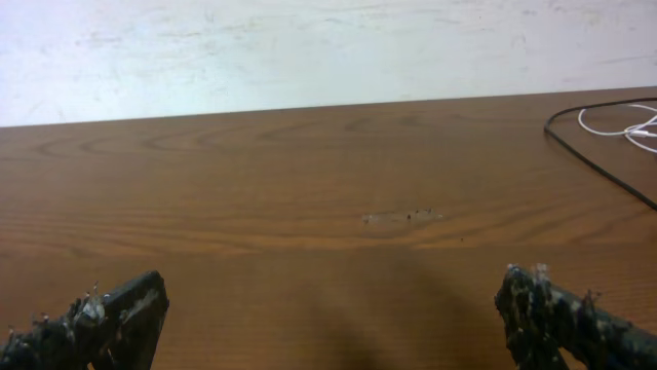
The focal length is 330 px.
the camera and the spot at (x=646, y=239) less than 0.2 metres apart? Nope
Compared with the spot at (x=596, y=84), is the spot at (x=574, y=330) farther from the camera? Nope
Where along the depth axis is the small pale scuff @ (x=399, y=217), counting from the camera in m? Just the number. 0.343
